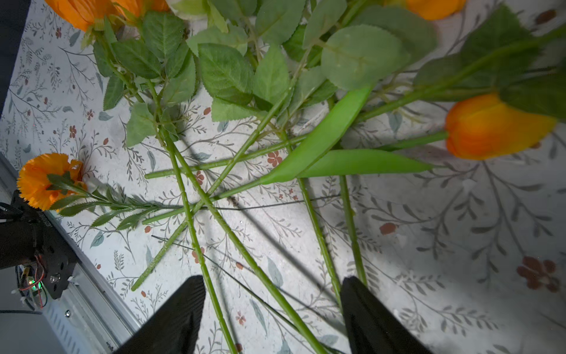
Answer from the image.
how far from the orange bud at (490, 129) are the gripper tips right now Answer: My estimate: 132 mm.
how far do the fingers have to go forward to get to the ruffled orange marigold at (50, 164) Answer: 159 mm along the approach axis.
left or right to line up w/ the ruffled orange marigold at (50, 164)? Answer: Easy: left.
